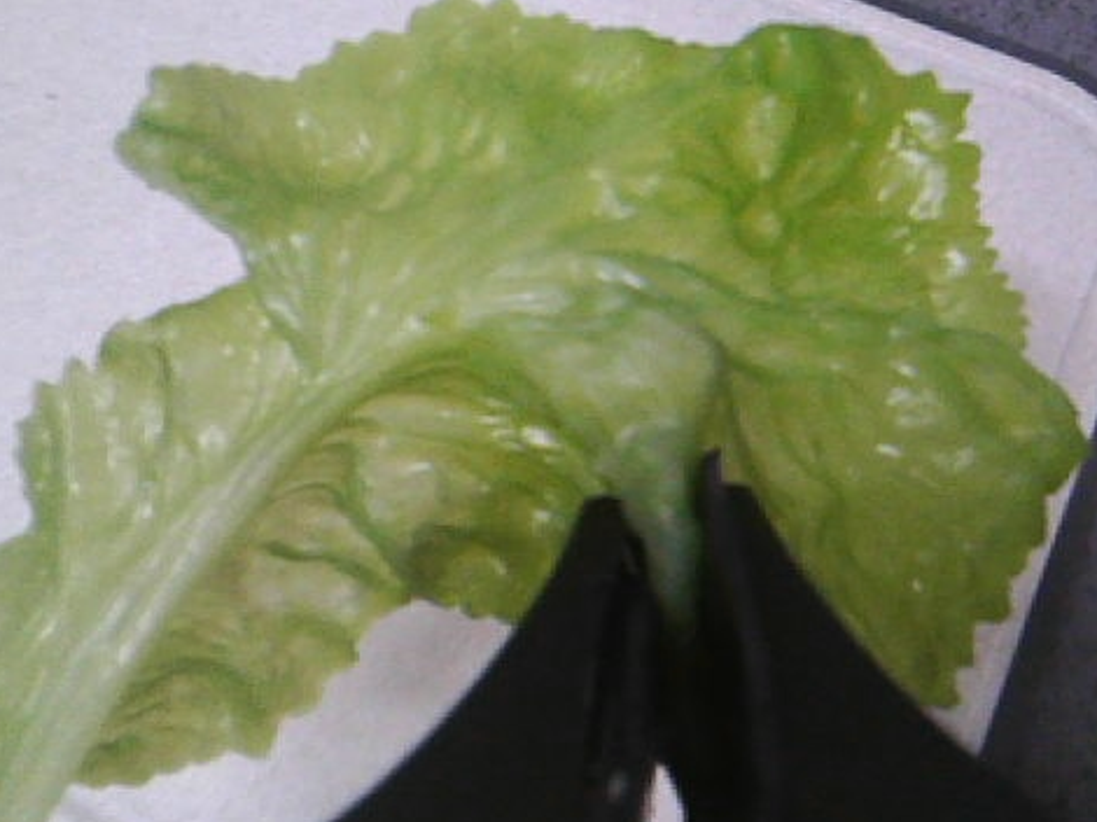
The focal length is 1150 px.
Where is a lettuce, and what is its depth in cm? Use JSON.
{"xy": [561, 258], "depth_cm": 14.0}
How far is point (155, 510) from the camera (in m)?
0.127
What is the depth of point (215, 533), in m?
0.129
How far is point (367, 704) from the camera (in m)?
0.205
